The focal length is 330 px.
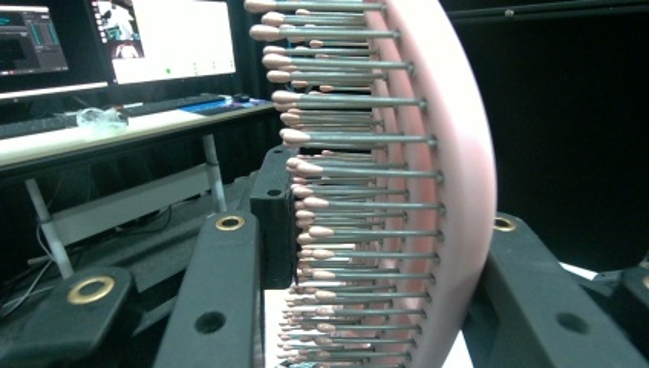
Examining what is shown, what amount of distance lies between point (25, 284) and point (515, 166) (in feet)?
6.84

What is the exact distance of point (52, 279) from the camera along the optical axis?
1.52 m

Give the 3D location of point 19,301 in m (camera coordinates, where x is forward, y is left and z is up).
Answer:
(1.411, 1.304, -0.499)

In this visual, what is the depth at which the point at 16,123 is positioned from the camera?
3.713 feet

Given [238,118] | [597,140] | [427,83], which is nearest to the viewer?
[427,83]

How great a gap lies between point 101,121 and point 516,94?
1.31 meters

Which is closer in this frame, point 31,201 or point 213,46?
point 31,201

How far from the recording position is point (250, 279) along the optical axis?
0.192ft

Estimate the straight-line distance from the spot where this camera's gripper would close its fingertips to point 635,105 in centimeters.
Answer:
107.7

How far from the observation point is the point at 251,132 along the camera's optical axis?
2.41 meters

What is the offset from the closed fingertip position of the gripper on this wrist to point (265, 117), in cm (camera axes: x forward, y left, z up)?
(120.2, 24.2, 26.6)

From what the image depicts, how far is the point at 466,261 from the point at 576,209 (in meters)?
1.18

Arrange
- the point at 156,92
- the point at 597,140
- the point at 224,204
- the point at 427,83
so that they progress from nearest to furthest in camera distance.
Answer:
the point at 427,83 → the point at 597,140 → the point at 156,92 → the point at 224,204

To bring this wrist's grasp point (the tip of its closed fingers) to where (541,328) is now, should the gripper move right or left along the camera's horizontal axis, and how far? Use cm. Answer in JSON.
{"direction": "right", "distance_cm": 2.3}

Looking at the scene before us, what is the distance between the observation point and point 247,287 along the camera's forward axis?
0.187 feet

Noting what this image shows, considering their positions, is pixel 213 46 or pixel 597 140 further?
pixel 213 46

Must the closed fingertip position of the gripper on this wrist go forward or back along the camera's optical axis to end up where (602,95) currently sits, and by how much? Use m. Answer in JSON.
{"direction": "forward", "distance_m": 0.760}

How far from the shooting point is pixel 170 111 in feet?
4.50

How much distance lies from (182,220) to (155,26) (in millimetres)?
1090

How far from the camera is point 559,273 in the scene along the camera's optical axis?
0.201 feet

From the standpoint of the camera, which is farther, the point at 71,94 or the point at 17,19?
the point at 71,94

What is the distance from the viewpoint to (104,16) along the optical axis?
4.246ft

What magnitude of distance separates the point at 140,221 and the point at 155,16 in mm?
1137

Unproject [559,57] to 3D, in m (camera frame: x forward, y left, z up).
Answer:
(0.912, -0.651, 0.351)

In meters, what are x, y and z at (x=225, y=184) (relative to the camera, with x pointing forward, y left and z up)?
(2.398, 0.712, -0.003)

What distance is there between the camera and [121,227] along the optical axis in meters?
1.89

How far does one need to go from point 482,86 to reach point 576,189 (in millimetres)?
416
